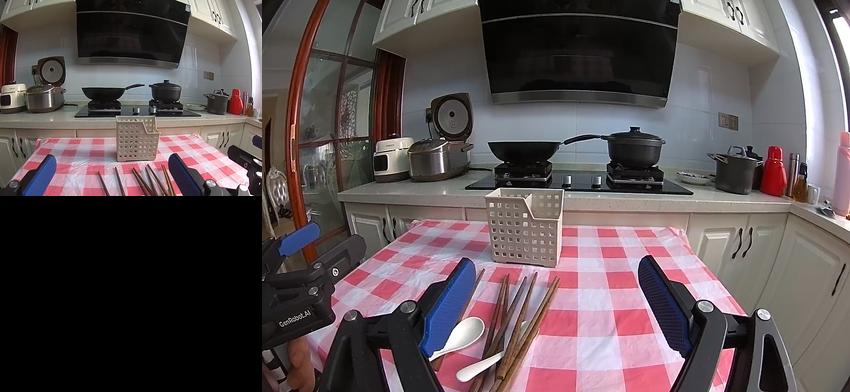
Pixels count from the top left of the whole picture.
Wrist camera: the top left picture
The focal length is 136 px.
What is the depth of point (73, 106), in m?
1.077
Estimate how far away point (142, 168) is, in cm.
41.2
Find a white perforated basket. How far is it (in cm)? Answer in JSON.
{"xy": [136, 140], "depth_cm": 43.4}
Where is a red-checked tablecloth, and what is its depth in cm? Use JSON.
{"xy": [74, 171], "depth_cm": 39.2}
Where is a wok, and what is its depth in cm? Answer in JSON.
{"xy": [104, 93], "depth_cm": 82.6}
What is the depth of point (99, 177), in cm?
36.5
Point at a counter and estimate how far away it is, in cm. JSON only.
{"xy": [25, 120], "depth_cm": 64.7}
